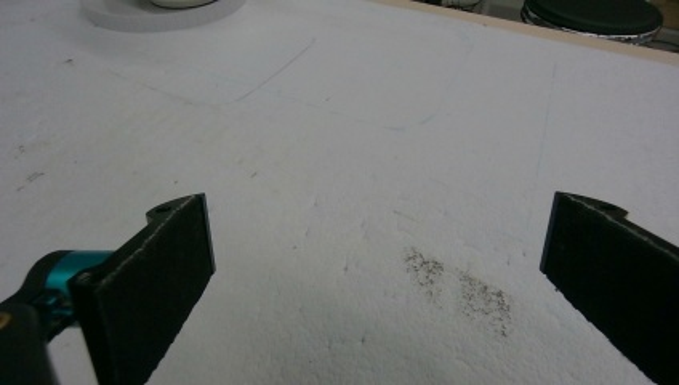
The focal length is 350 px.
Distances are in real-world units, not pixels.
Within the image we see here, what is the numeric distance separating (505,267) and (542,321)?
2.7 cm

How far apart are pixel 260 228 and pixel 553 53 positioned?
0.301 m

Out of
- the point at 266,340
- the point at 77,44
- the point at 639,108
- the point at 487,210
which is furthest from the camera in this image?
the point at 77,44

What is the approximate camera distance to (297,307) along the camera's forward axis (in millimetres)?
150

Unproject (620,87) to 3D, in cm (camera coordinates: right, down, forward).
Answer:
(22.1, -8.2, 27.1)

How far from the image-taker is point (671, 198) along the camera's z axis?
19.4 cm

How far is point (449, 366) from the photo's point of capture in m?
0.134

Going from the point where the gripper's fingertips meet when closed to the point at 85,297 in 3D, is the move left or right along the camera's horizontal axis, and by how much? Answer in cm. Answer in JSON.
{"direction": "left", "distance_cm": 4.8}

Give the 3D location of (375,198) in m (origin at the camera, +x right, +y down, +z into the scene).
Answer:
(0.020, 0.003, 0.193)

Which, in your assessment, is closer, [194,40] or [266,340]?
[266,340]

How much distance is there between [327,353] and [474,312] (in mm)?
65

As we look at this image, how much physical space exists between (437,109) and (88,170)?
22.8cm

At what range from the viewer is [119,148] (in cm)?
21.9

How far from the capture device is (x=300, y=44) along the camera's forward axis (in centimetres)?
31.6

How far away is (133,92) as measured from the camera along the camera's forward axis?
10.32 inches

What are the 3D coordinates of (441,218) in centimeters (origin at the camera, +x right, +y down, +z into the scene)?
(5.4, 1.4, 18.3)

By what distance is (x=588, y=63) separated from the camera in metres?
0.297

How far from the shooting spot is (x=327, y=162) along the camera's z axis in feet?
0.691

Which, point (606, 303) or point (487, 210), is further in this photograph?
point (487, 210)

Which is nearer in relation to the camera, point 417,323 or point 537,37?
point 417,323

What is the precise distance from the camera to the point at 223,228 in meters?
0.178

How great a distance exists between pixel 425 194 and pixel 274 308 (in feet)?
0.329

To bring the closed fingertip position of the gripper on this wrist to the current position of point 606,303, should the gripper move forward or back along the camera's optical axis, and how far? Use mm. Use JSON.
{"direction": "back", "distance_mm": 35}

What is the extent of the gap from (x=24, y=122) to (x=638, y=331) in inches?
13.01

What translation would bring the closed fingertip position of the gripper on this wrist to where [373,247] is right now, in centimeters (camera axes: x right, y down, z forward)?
(0.8, 2.1, 5.8)

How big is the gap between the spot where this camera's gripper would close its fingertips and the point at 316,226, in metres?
0.070

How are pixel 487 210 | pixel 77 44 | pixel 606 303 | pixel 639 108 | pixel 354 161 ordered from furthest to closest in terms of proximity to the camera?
pixel 77 44 > pixel 639 108 > pixel 354 161 > pixel 487 210 > pixel 606 303
